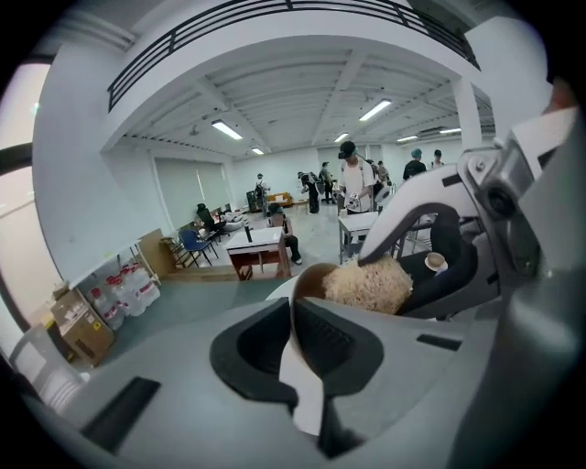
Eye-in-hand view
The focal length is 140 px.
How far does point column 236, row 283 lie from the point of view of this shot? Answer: It's roughly 1.50 meters from the lens.
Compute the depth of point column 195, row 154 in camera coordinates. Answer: 3.44 meters or so.
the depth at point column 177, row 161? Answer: About 2.82 meters from the camera.
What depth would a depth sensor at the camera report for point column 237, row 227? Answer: Depth: 4.36 meters.
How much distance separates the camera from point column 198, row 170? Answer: Its depth is about 3.76 meters.
